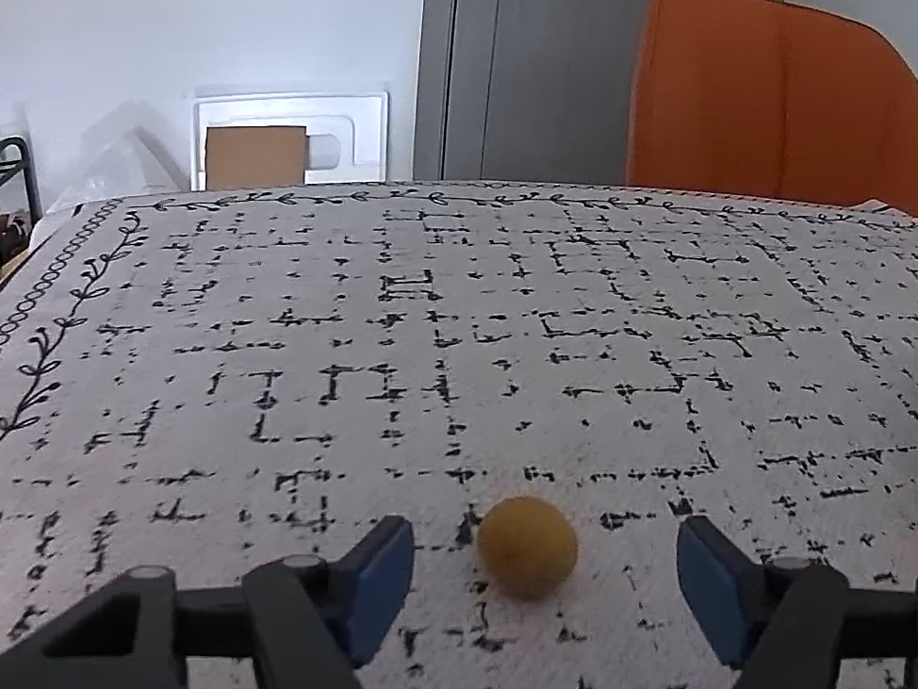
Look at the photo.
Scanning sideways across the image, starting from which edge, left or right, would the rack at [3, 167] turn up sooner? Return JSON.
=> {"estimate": "left"}
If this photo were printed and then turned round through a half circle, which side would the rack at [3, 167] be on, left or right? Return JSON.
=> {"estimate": "right"}
